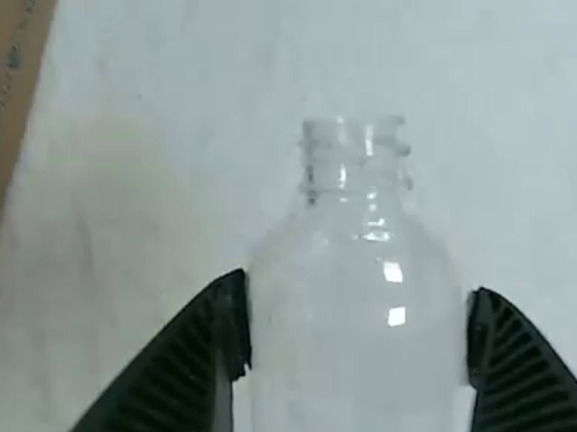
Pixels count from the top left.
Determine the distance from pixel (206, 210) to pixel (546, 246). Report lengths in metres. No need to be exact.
Close to 0.14 m.
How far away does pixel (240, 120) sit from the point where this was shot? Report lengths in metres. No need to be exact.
Somewhere near 0.29 m.
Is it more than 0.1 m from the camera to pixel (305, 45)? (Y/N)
Y
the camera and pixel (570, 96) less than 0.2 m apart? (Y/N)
N
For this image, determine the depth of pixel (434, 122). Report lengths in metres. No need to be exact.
Pixel (434, 122) sits about 0.29 m away.
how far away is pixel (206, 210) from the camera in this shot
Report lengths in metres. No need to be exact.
It's about 0.28 m away.
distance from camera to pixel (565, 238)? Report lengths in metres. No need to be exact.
About 0.27 m from the camera.
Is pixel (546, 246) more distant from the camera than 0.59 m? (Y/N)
N
